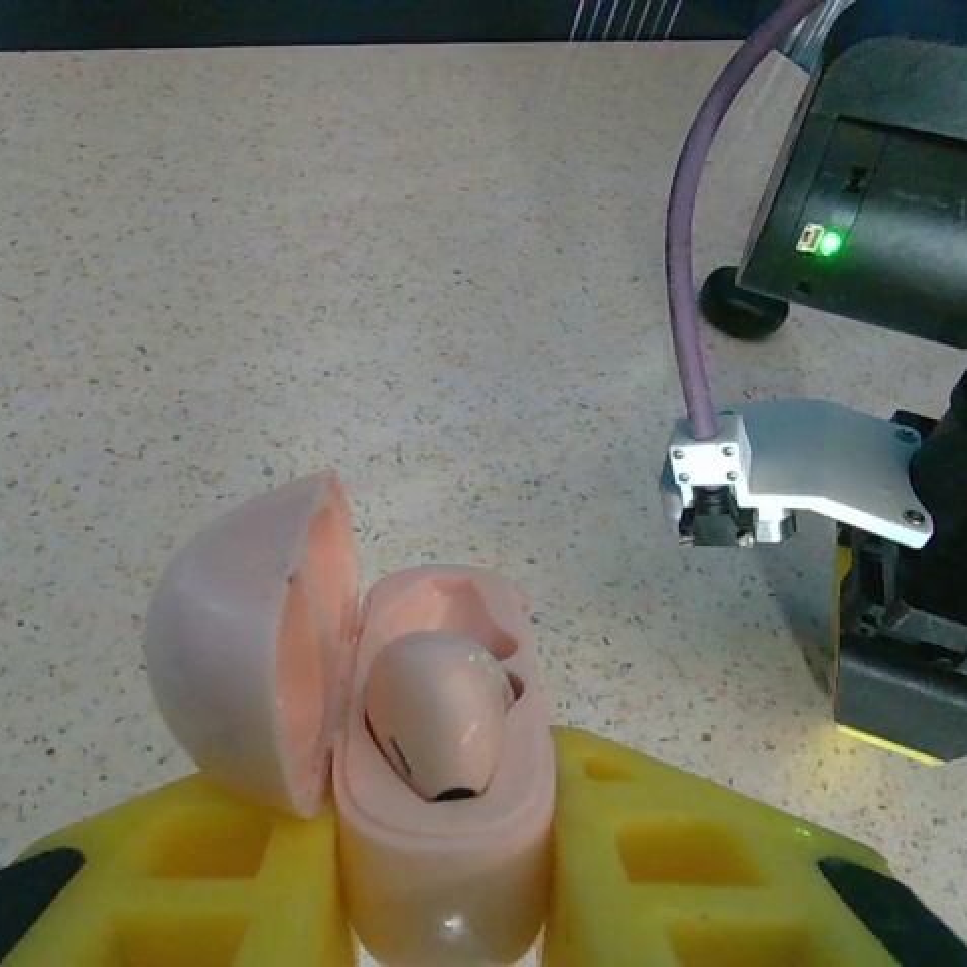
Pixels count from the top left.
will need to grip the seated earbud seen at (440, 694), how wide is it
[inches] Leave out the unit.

0.5

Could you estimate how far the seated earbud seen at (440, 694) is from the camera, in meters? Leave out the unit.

0.067

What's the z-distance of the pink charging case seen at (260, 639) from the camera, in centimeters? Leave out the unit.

6.3

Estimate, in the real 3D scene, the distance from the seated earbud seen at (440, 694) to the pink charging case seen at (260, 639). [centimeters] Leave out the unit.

1.6

